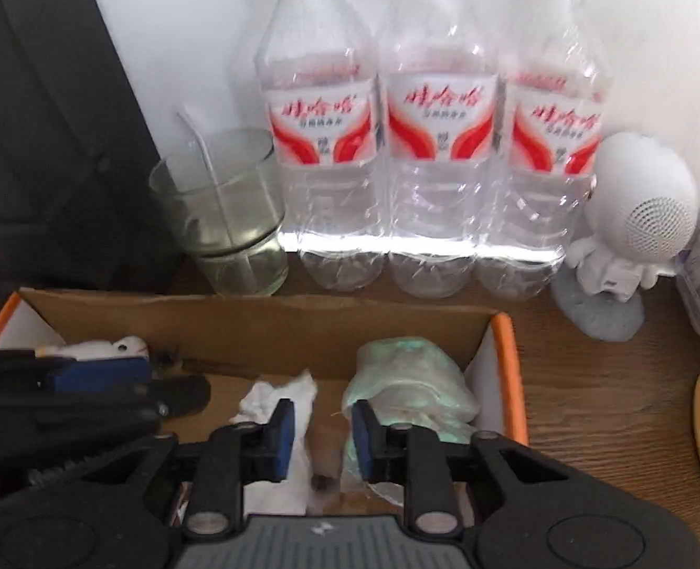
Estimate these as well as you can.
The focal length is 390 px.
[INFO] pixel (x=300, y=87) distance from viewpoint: 17.9 cm.
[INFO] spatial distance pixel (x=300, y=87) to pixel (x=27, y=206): 16.9 cm.
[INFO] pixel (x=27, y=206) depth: 16.6 cm.
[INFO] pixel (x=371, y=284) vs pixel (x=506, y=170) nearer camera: Pixel (x=506, y=170).
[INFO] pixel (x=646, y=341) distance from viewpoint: 22.6 cm.
